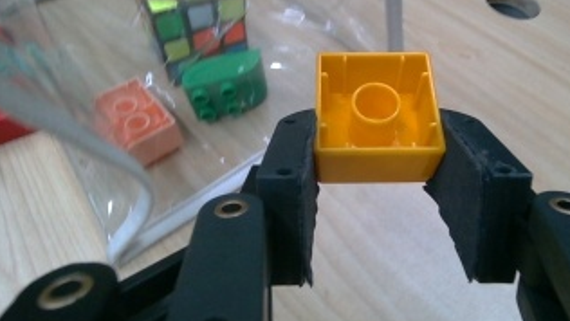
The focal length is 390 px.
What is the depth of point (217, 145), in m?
0.23
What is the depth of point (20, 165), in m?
0.22
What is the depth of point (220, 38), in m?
0.25
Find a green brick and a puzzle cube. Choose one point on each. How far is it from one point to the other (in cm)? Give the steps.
Green brick: at (226, 85), depth: about 22.7 cm
Puzzle cube: at (193, 22), depth: about 23.5 cm
Difference in the image plane: about 4.4 cm
Depth difference = 23.5 - 22.7 = 0.8 cm
Distance = sqrt(difference in the image plane^2 + depth difference^2) = sqrt(4.4^2 + 0.8^2) = 4.5 cm
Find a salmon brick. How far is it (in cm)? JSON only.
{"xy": [137, 119], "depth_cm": 21.5}
